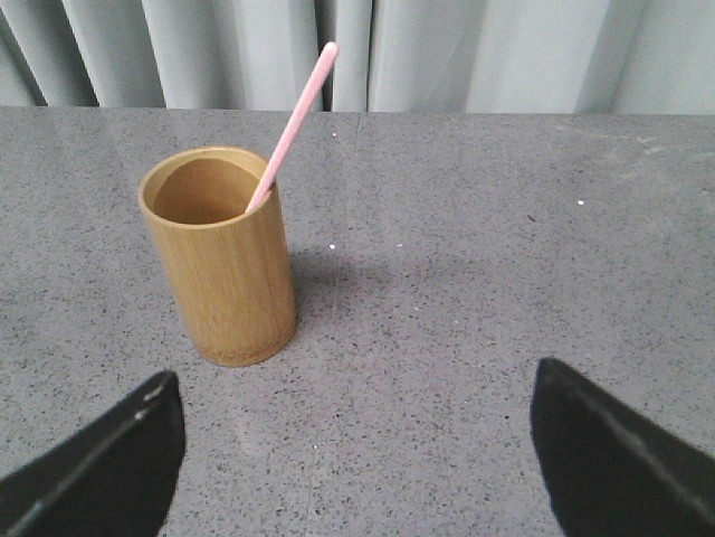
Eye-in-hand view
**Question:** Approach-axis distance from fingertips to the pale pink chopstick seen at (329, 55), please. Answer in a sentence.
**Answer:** Measured along the approach axis, the fingertips are short of the pale pink chopstick seen at (329, 55) by 6.9 inches.

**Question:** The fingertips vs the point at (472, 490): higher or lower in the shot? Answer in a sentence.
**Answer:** In the shot, the fingertips appear higher than the point at (472, 490).

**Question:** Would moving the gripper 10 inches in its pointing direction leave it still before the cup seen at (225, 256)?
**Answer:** No.

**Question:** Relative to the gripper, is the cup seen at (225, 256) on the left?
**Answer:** Yes.

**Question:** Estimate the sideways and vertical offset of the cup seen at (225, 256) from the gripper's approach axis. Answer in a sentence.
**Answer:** The alignment correction needed for the cup seen at (225, 256) in the gripper frame is 3.0 inches to the left and 1.5 inches down.

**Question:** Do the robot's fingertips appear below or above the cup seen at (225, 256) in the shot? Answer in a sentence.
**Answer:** In the shot, the robot's fingertips are below the cup seen at (225, 256).

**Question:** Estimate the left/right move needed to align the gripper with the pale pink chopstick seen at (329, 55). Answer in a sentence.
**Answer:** Taken left-right from the claw, the pale pink chopstick seen at (329, 55) is located 0.6 inches to the left.

